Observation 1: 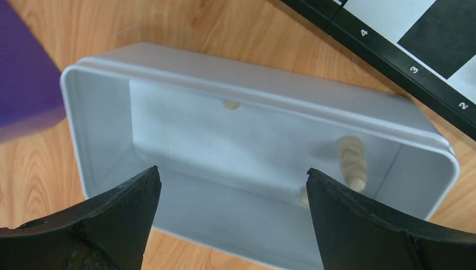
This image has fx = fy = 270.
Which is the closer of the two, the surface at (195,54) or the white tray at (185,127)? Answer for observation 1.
The surface at (195,54).
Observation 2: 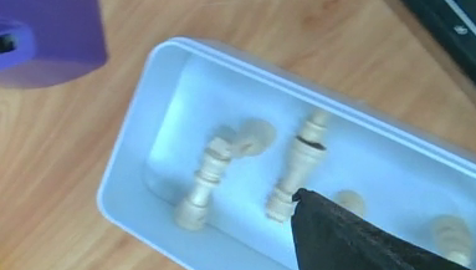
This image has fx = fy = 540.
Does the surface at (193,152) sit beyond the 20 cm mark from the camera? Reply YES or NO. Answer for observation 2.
YES.
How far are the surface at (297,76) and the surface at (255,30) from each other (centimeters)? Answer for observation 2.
Approx. 3.4 cm.
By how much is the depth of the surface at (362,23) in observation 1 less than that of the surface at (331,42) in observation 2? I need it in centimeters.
15.8 cm.
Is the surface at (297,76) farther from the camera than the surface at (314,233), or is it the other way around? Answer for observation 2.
The surface at (297,76).
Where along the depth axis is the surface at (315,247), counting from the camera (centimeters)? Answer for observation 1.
Approx. 17.3 cm.
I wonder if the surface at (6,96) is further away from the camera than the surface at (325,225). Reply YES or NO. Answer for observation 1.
YES.
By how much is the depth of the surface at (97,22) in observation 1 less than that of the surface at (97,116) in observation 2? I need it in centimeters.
14.6 cm.
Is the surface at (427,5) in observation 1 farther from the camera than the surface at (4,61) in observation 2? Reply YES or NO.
NO.
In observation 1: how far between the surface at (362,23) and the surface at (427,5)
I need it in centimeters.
Approx. 2.7 cm.
